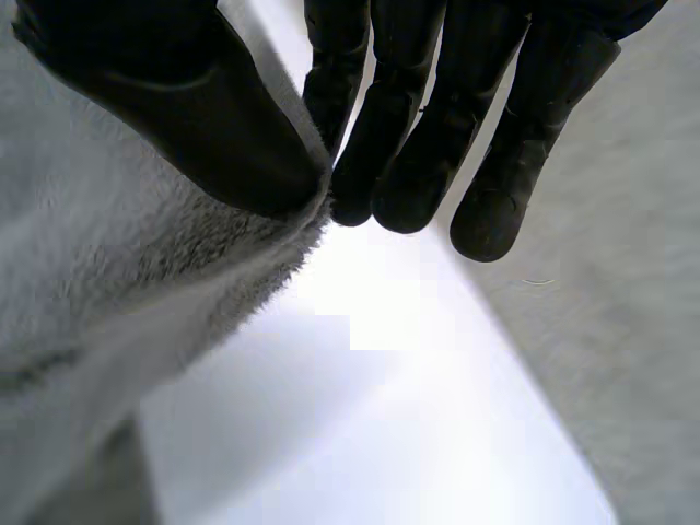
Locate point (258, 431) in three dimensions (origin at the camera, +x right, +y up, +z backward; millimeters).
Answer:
(-68, -134, -334)

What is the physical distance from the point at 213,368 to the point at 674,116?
58.5 centimetres

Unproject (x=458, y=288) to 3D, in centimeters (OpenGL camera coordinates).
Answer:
(17.8, -4.6, -68.2)

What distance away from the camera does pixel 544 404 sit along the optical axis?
648 mm

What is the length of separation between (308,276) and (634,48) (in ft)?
1.601

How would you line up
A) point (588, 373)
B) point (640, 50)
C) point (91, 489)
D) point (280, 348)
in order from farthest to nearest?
point (588, 373) > point (640, 50) > point (280, 348) > point (91, 489)

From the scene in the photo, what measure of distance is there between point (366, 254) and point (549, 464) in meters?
0.372

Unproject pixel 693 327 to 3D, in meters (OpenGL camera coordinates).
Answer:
(0.427, -0.084, -0.523)

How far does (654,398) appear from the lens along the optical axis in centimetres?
55.8

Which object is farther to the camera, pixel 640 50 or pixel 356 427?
pixel 640 50

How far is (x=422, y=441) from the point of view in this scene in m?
0.438

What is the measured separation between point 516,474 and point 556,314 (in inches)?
9.17

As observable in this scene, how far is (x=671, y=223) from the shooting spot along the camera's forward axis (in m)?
0.525

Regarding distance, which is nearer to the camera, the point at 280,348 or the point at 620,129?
the point at 280,348

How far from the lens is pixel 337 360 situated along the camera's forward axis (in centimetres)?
42.8

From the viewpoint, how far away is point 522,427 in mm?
577

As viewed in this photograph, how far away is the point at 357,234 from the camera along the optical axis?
1.915 feet

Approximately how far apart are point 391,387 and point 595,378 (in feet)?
1.111

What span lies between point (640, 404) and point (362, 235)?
1.423 feet

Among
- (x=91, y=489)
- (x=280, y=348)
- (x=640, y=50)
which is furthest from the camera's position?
(x=640, y=50)

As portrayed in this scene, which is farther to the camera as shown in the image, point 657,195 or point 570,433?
point 570,433

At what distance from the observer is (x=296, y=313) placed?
1.412 ft

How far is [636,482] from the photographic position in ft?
1.914
